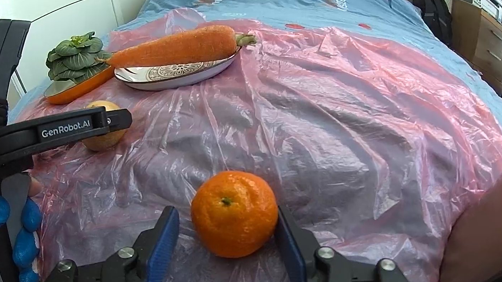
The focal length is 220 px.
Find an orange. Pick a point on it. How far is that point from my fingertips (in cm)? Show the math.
Where the fingertips would meet: pixel (227, 213), depth ≈ 12.9 cm
Orange: pixel (233, 209), depth ≈ 9.5 cm
Forward = object depth − fingertip depth = 9.5 − 12.9 = -3.4 cm
Right of the fingertips ≈ 0.2 cm
Down from the fingertips ≈ -1.2 cm
Straight-line distance = √(forward² + right² + down²) = √((-3.4)² + 0.2² + (-1.2)²) = 3.6 cm
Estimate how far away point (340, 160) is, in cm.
12.7
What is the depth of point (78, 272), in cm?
6.1
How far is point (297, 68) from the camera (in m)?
0.239
